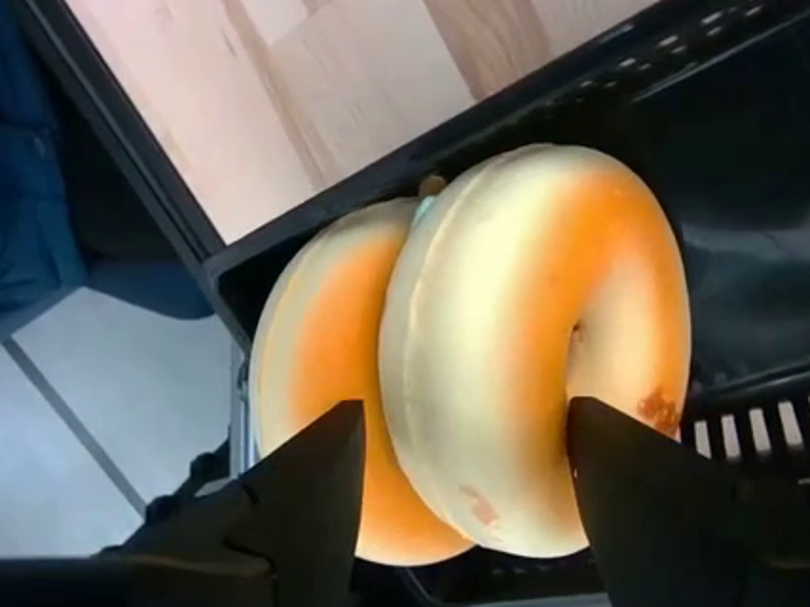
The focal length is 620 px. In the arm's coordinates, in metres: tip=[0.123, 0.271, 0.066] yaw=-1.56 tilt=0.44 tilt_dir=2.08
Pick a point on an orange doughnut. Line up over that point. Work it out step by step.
Orange doughnut: at (549, 351)
Going straight down, the gripper lands at: (479, 435)
Offset right in the picture ≈ 0.008 m
Offset up in the picture ≈ 0.013 m
Picture right, in the arm's axes = (cos(yaw), sin(yaw)) = (cos(-1.56), sin(-1.56)) = (0.011, -1.000)
Picture up, in the arm's axes = (-sin(yaw), cos(yaw)) = (1.000, 0.011)
Move = offset right × picture right + offset up × picture up = 0.008 × (0.011, -1.000) + 0.013 × (1.000, 0.011) = (0.013, -0.008) m
New position = tip + move = (0.123, 0.271) + (0.013, -0.008) = (0.136, 0.263) m
Length of the move = √(0.013² + (-0.008)²) = 0.015 m
Already lined up (within 0.02 m)? 0.015 < 0.02, so yes
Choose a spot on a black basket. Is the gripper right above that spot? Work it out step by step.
Black basket: at (803, 275)
Going straight down, the gripper lands at: (479, 435)
Offset right in the picture ≈ 0.056 m
Offset up in the picture ≈ 0.005 m
Picture right, in the arm's axes = (cos(yaw), sin(yaw)) = (cos(-1.56), sin(-1.56)) = (0.011, -1.000)
Picture up, in the arm's axes = (-sin(yaw), cos(yaw)) = (1.000, 0.011)
Move = offset right × picture right + offset up × picture up = 0.056 × (0.011, -1.000) + 0.005 × (1.000, 0.011) = (0.006, -0.056) m
New position = tip + move = (0.123, 0.271) + (0.006, -0.056) = (0.129, 0.215) m
Length of the move = √(0.006² + (-0.056)²) = 0.056 m
Lined up (within 0.02 m)? 0.056 ≥ 0.02, so no
